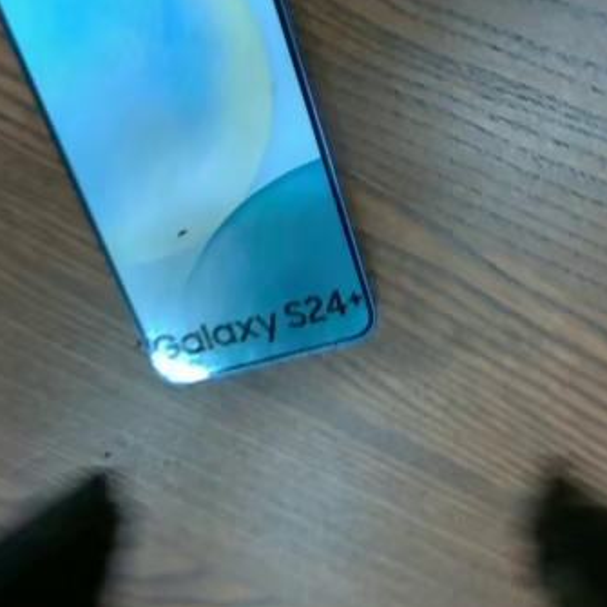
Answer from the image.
The end effector points straight at the phone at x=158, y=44 after shifting 5 cm left and 6 cm up.
